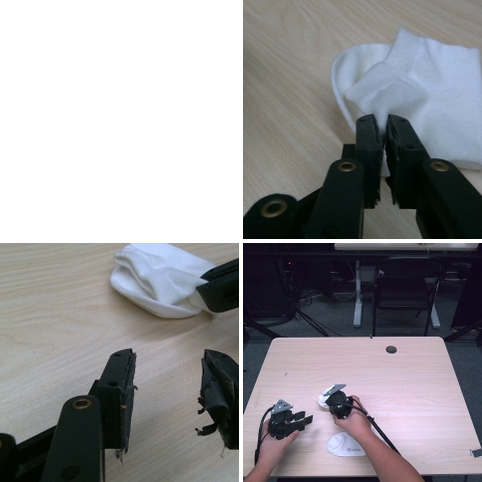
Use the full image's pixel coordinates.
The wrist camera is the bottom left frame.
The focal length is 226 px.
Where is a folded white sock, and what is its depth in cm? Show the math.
Location: (158, 279)
Endpoints: (115, 258), (200, 296)
Span in pixels = √((200 - 115)² + (296 - 258)²) = 93 px
Physical span ≈ 7.2 cm
Depth = focal length × physical span / span in pixels = 226 × 7.2 / 93 = 17.5 cm
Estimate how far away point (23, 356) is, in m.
0.137
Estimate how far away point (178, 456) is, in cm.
12.6
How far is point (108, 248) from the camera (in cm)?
20.8
